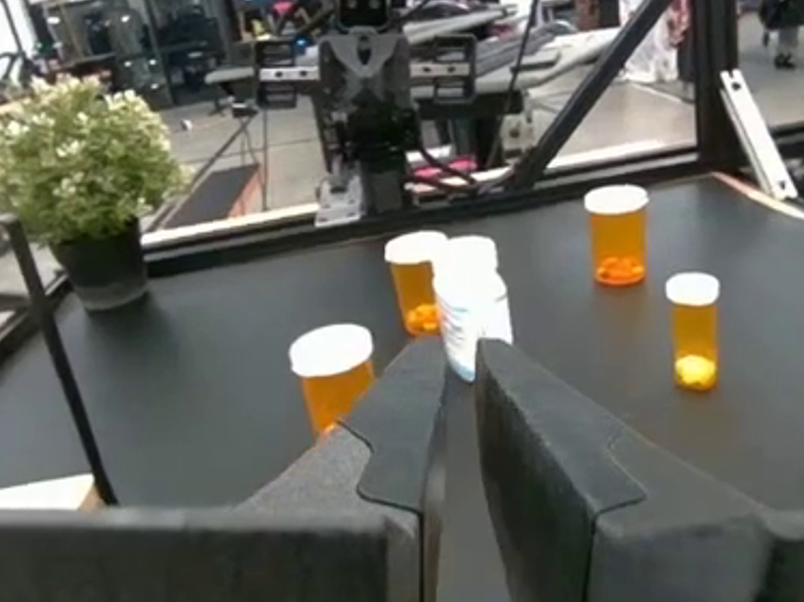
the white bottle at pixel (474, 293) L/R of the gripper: right
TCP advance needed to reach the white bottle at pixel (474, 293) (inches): 12
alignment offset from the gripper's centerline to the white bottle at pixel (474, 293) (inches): right by 2 / down by 4
